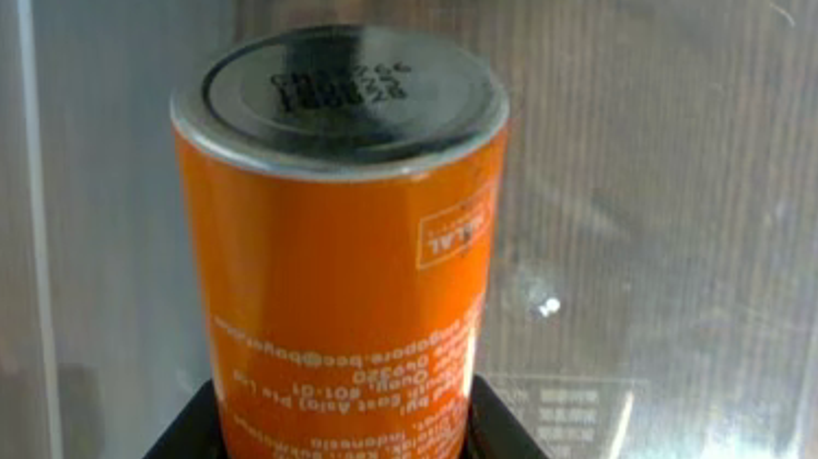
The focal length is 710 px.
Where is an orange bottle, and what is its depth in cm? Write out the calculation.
Pixel: (342, 119)
Opposite edges: (204, 291), (484, 288)
Span in the image = sqrt((484 - 204)^2 + (291 - 288)^2) = 280 px
True span ≈ 2.5 cm
Distance from the camera = focal length * true span / span in the image = 710 * 2.5 / 280 = 6.3 cm
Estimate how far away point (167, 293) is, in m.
0.142
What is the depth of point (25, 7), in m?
0.130
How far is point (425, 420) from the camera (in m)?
0.067
